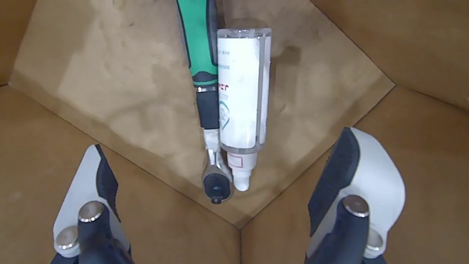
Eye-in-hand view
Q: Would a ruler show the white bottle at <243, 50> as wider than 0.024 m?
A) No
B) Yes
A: B
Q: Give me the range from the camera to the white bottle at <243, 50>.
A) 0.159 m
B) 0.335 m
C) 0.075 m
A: A
